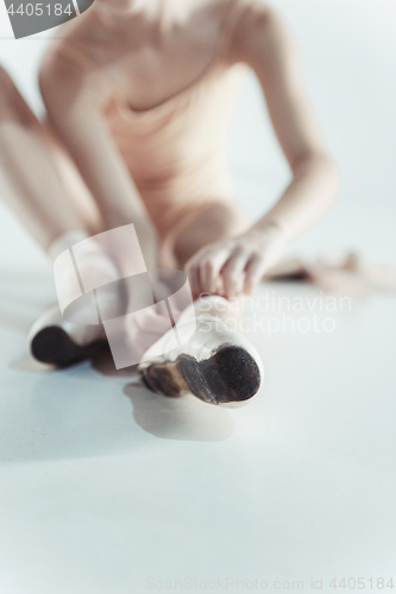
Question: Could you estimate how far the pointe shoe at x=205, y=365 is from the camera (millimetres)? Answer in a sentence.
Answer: Looking through the camera, the pointe shoe at x=205, y=365 is about 693 millimetres away.

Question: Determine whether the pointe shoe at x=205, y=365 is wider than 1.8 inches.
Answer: yes

